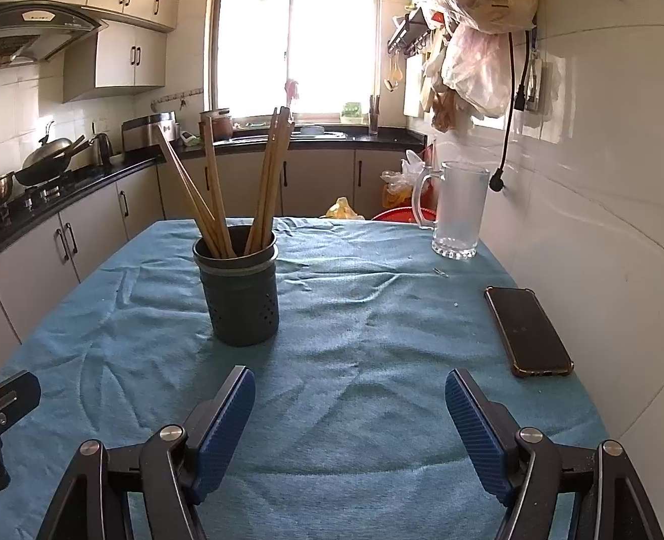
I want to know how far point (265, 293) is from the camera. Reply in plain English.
Point (265, 293) sits 290 millimetres from the camera.
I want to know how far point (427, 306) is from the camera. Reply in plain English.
Point (427, 306) sits 368 millimetres from the camera.
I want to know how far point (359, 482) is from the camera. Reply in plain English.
Point (359, 482) sits 179 millimetres from the camera.
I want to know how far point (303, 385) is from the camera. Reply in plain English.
Point (303, 385) sits 262 millimetres from the camera.
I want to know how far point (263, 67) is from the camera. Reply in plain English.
Point (263, 67) sits 1754 millimetres from the camera.
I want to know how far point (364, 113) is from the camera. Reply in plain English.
Point (364, 113) sits 1830 millimetres from the camera.
